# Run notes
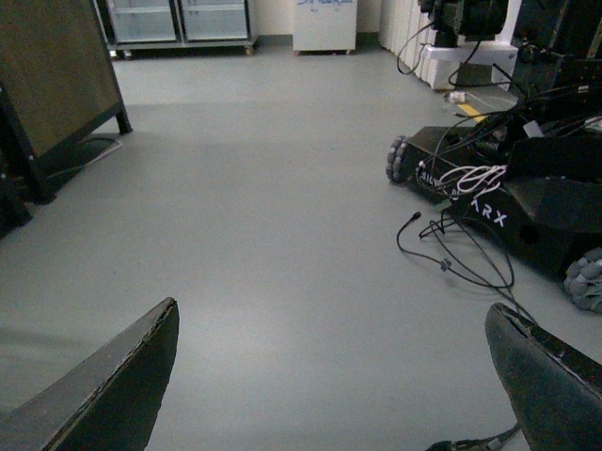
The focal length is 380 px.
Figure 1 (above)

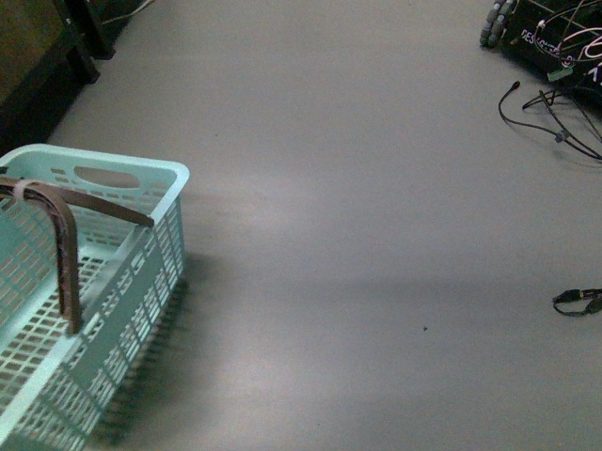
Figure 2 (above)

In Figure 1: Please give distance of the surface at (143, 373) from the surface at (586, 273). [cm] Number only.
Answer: 84.1
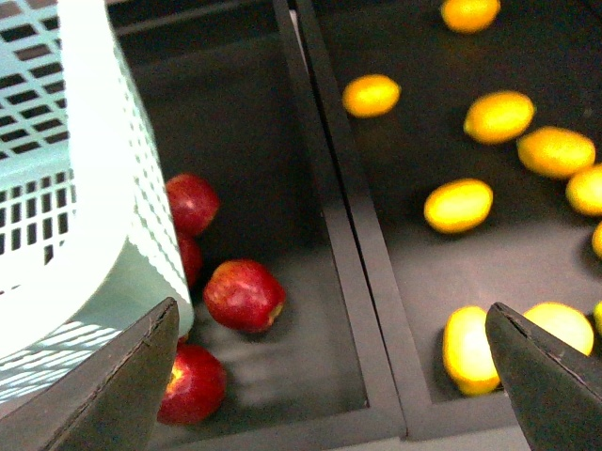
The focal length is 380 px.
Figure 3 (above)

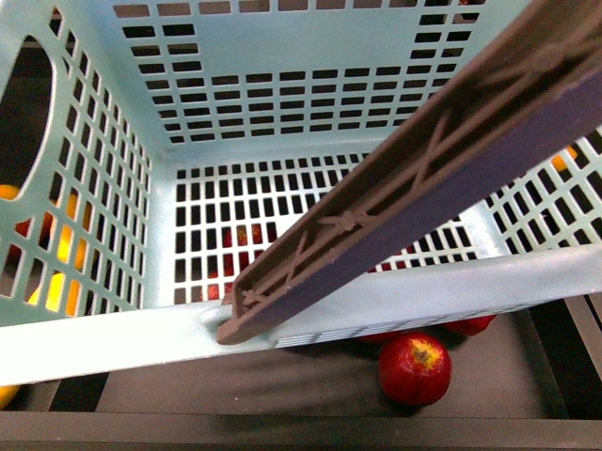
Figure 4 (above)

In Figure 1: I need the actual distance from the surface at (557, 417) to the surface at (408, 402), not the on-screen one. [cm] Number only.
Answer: 58.7
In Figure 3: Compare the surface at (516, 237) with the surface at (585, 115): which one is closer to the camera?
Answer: surface at (516, 237)
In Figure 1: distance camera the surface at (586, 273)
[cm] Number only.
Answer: 69.7
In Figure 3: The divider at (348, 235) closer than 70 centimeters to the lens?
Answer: Yes.
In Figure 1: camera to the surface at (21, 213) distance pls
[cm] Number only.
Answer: 108.3
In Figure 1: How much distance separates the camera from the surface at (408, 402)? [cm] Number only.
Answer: 59.9
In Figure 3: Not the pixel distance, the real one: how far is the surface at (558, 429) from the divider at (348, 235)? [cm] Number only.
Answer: 32.6
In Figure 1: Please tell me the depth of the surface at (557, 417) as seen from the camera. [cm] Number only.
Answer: 7.7
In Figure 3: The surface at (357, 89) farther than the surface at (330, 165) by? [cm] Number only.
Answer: 8.6
